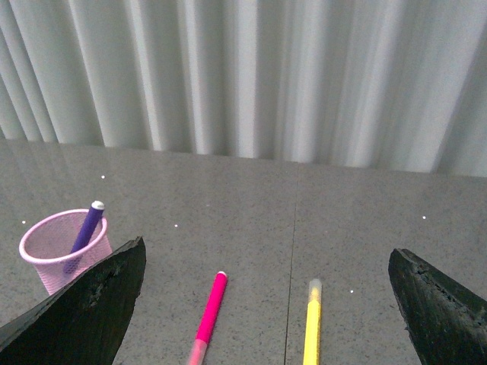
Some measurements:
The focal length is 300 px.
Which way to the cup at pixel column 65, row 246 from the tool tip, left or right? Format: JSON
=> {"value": "left"}
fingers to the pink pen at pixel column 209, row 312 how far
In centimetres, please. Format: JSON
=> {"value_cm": 27.7}
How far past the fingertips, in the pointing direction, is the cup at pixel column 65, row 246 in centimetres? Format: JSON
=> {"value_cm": 21.2}
